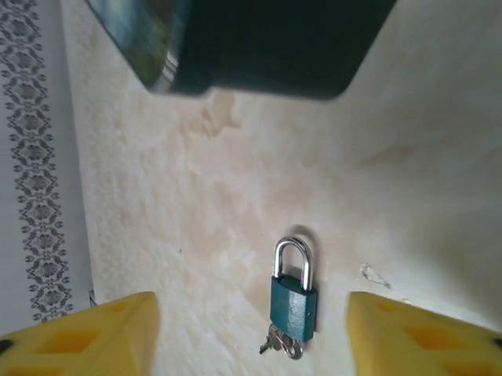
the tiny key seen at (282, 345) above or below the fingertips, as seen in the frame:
below
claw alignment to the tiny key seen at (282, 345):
16mm to the right, 69mm down
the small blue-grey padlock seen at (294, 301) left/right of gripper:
right
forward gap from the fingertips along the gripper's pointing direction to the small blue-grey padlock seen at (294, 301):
39mm
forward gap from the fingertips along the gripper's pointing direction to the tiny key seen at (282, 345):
40mm
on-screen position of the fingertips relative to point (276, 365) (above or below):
above
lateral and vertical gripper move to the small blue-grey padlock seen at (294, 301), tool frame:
20mm to the right, 37mm down
